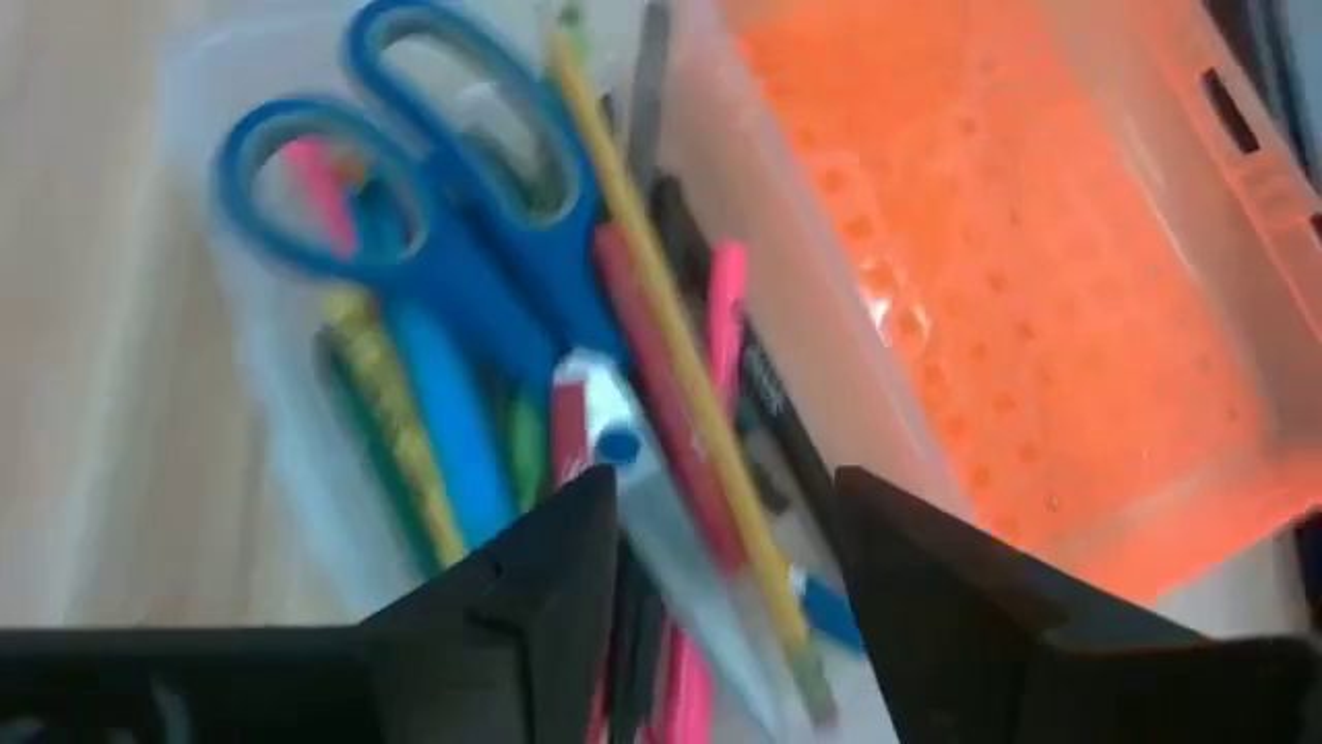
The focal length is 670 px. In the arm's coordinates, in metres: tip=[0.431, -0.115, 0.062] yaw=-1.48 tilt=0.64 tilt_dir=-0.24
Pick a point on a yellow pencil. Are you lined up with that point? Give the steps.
Yellow pencil: at (769, 561)
Spot straight below the gripper: (661, 506)
Offset right in the picture ≈ 0.024 m
Offset up in the picture ≈ -0.012 m
Picture right, in the arm's axes = (cos(yaw), sin(yaw)) = (cos(-1.48), sin(-1.48)) = (0.091, -0.996)
Picture up, in the arm's axes = (-sin(yaw), cos(yaw)) = (0.996, 0.091)
Move = offset right × picture right + offset up × picture up = 0.024 × (0.091, -0.996) + (-0.012) × (0.996, 0.091) = (-0.010, -0.025) m
New position = tip + move = (0.431, -0.115) + (-0.010, -0.025) = (0.421, -0.140) m
Length of the move = √((-0.010)² + (-0.025)²) = 0.027 m
Lined up (within 0.02 m)? 0.027 ≥ 0.02, so no
